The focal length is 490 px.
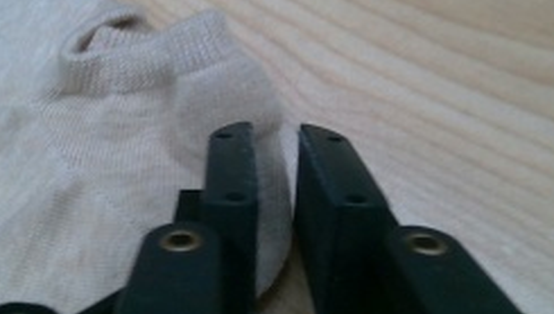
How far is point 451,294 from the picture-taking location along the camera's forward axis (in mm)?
59

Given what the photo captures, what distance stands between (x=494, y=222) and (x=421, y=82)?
0.134 feet

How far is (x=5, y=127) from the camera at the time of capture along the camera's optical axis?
0.333ft

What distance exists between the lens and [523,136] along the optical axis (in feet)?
0.420

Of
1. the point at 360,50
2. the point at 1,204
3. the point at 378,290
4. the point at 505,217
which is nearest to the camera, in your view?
the point at 378,290

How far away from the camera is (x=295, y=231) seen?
3.79 inches

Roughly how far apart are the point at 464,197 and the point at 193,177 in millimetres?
64

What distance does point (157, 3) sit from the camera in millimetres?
144

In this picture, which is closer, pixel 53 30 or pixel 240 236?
pixel 240 236

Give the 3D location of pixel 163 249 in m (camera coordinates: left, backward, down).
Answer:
(0.015, -0.066, 0.013)

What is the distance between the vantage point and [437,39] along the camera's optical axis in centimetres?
14.2

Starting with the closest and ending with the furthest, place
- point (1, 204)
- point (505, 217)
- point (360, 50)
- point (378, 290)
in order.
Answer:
point (378, 290)
point (1, 204)
point (505, 217)
point (360, 50)

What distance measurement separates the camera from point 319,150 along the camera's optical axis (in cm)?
9.0

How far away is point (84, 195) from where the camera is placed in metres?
0.095

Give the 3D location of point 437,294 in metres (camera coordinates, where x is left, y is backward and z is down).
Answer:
(-0.019, -0.059, 0.016)

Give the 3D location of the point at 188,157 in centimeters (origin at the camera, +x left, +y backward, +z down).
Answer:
(1.9, -10.2, 0.0)

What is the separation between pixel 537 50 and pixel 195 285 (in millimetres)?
125

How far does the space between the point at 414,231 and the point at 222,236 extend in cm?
2.7

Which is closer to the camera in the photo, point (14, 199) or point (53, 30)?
point (14, 199)

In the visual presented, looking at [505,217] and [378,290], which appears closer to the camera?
[378,290]

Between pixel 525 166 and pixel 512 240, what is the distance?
0.067 ft

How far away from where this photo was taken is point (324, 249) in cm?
7.7

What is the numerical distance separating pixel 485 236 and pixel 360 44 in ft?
0.198
